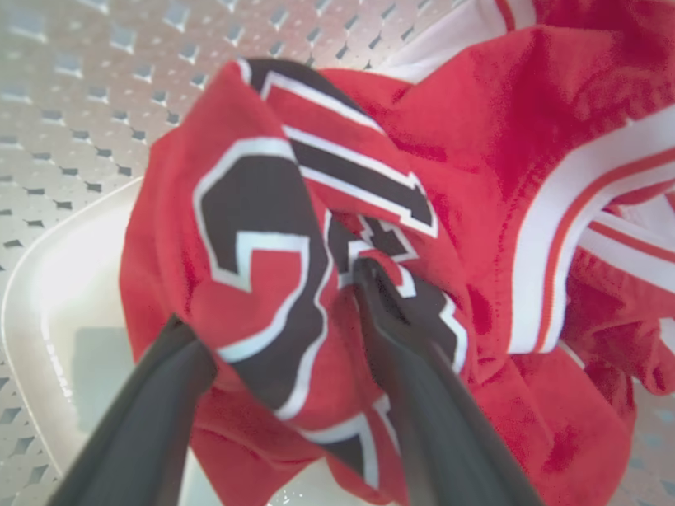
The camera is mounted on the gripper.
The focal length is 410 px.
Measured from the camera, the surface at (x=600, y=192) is 11.5 cm away.
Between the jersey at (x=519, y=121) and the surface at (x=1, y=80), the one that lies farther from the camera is the jersey at (x=519, y=121).
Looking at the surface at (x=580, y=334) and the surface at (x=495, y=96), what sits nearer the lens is the surface at (x=495, y=96).
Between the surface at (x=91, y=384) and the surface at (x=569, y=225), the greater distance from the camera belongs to the surface at (x=91, y=384).
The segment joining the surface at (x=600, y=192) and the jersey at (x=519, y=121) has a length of 2.9 cm.
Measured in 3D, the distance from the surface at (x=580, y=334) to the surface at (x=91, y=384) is 19.9 cm.
